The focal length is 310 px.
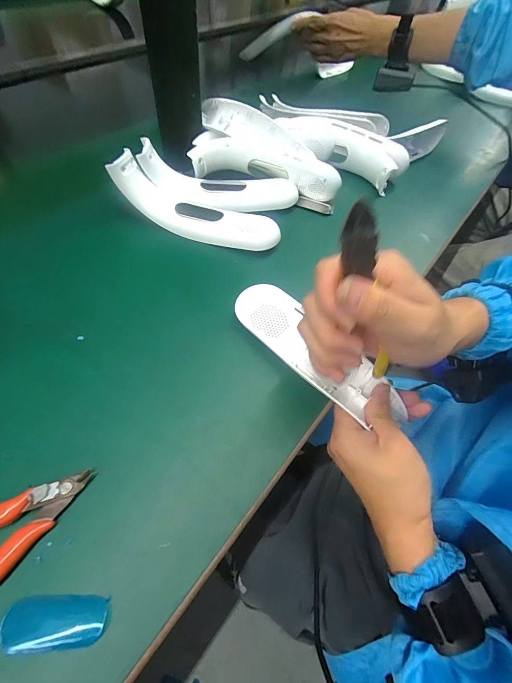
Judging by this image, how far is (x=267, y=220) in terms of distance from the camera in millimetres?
365

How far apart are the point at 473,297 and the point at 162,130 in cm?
42.0

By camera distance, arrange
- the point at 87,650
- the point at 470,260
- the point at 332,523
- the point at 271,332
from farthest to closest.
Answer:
the point at 470,260 → the point at 332,523 → the point at 271,332 → the point at 87,650

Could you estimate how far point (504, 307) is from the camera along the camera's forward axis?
232 mm

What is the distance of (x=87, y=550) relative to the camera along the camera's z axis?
0.198 meters

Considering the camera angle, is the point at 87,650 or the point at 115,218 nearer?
the point at 87,650

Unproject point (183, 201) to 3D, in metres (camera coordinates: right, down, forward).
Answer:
(-0.089, -0.172, 0.379)

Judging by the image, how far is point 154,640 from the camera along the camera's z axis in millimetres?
181

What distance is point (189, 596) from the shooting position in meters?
0.194

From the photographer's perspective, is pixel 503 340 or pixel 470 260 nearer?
pixel 503 340

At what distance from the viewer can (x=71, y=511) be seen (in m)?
0.212

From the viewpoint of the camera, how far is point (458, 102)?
1.963 ft

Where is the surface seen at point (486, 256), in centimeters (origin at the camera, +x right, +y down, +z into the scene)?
(57.5, -21.1, 76.5)

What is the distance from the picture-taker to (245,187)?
40.2 cm

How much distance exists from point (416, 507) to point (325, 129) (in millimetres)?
502

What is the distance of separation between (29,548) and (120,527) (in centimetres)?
5.5

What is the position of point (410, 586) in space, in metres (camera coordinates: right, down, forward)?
(0.109, 0.173, 0.217)

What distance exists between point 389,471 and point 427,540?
5.4 centimetres

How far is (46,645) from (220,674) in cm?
80.1

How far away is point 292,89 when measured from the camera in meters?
0.774

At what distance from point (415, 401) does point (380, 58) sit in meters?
0.676

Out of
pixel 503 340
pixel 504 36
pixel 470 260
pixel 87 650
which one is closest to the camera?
pixel 87 650

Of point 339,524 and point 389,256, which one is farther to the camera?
point 339,524
